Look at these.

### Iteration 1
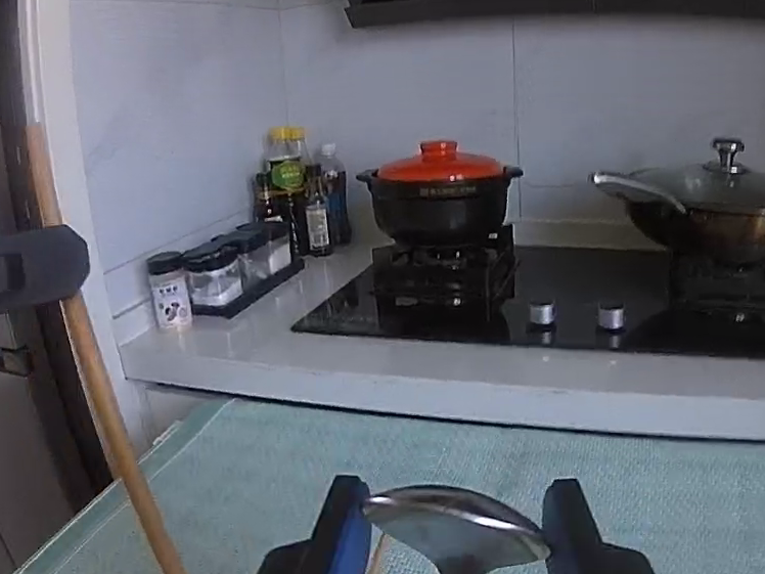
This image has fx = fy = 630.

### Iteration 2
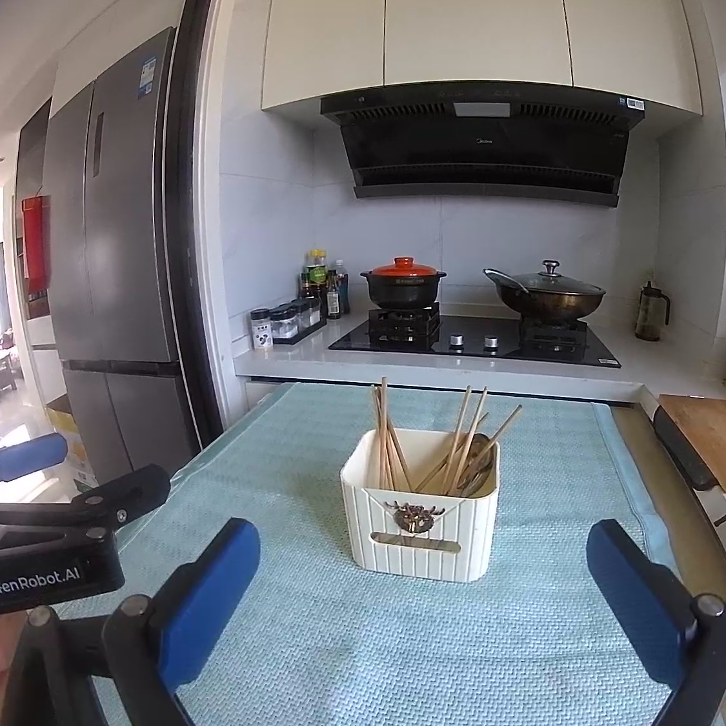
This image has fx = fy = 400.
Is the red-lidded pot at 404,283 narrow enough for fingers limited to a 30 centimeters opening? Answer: yes
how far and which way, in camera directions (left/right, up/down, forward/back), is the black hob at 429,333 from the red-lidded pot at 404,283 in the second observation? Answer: right 7.0 centimeters, down 13.2 centimeters, forward 5.5 centimeters
